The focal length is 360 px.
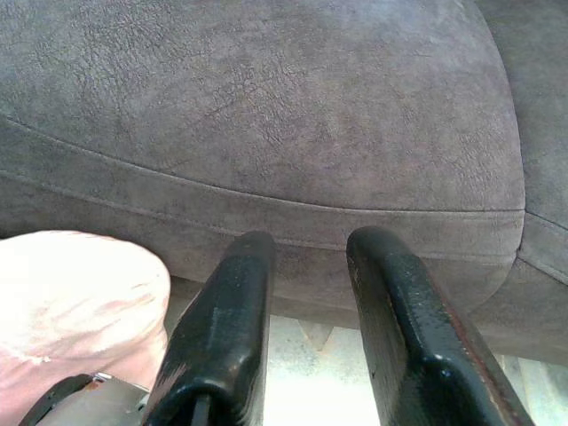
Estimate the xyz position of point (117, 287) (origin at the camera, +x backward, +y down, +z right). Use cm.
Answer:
(-26.9, 6.4, -12.4)

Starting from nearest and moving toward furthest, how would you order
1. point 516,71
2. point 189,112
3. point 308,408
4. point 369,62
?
point 189,112 < point 369,62 < point 516,71 < point 308,408

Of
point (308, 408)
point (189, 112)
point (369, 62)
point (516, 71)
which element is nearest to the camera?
point (189, 112)

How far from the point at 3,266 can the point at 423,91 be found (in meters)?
0.339

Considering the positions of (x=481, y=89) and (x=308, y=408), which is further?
(x=308, y=408)

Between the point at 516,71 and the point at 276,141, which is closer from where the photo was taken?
the point at 276,141

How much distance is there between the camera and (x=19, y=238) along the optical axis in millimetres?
267

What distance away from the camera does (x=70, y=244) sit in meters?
0.260

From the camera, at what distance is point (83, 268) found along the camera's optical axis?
0.257m

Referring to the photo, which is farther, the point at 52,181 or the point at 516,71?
the point at 516,71

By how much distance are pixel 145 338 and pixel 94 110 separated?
201 millimetres

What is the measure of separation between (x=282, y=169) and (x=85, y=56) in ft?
0.474

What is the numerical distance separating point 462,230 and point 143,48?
272 millimetres

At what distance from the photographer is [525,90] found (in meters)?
0.346

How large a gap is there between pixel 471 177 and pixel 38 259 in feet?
1.086

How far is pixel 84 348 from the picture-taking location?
27.4cm

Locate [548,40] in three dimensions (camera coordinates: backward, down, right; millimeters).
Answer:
(-397, -181, 299)

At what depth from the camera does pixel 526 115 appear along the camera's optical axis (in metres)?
0.330

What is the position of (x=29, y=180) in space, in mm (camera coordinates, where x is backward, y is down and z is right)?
(-242, -15, -172)

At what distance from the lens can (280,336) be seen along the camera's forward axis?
58.8 cm

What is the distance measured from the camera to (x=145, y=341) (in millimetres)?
320

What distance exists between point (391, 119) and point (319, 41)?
0.261ft

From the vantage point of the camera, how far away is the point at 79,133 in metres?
0.228
